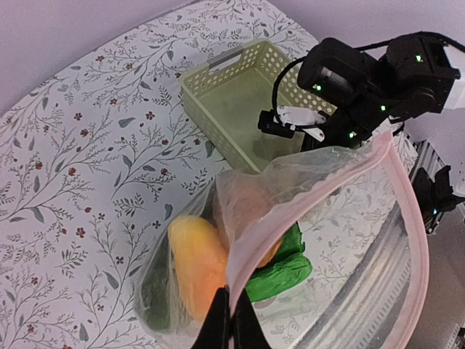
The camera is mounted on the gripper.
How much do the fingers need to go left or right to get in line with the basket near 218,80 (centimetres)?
2.4 centimetres to the left

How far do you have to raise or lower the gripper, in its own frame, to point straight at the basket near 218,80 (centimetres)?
5.0 centimetres up

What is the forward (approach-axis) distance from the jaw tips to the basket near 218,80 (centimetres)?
41.6 centimetres

